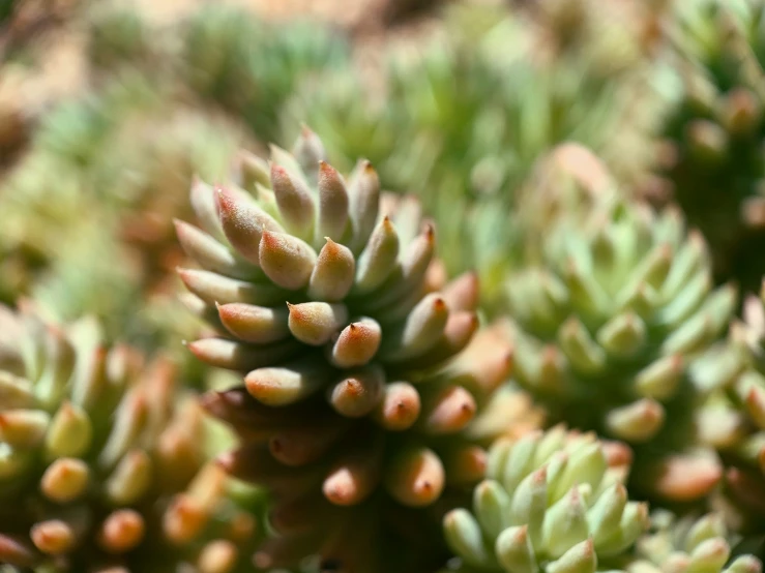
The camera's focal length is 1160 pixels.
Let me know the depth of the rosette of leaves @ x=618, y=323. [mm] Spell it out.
Two hundred twelve millimetres
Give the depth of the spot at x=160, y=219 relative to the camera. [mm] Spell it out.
Two hundred ninety-two millimetres
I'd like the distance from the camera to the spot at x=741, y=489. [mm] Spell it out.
Two hundred five millimetres
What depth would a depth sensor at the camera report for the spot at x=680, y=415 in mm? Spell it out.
Two hundred twenty-three millimetres
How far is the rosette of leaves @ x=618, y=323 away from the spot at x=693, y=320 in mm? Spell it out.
Fifteen millimetres
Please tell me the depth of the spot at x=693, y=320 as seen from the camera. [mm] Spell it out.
Two hundred seventeen millimetres
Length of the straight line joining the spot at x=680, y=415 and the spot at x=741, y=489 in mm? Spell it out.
Twenty-two millimetres
